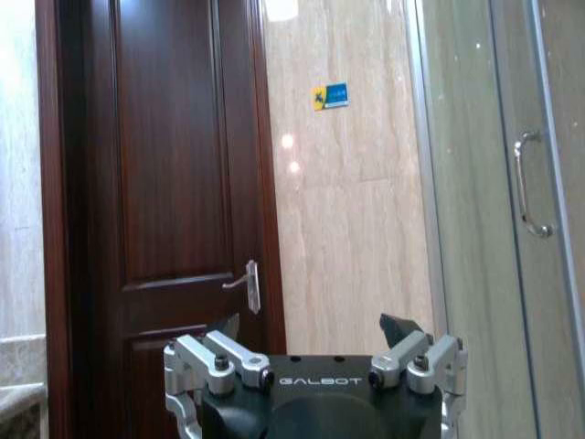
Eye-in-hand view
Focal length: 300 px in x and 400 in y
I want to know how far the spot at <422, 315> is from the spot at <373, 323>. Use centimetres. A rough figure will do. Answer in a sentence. The spot at <422, 315> and the spot at <373, 323> sit about 17 centimetres from each other.
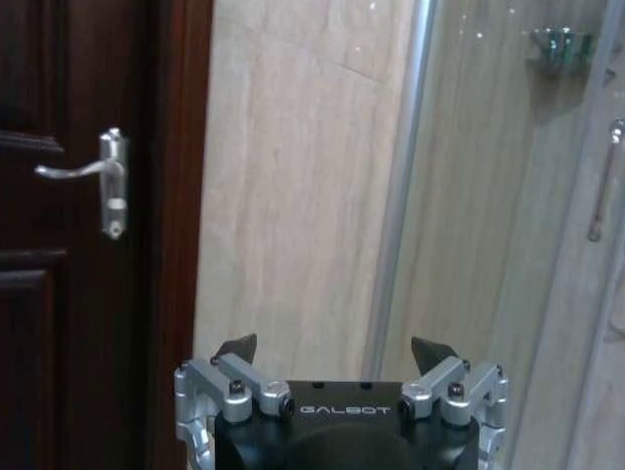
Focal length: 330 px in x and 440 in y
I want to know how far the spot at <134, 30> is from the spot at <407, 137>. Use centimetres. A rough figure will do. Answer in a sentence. The spot at <134, 30> and the spot at <407, 137> sit about 61 centimetres from each other.
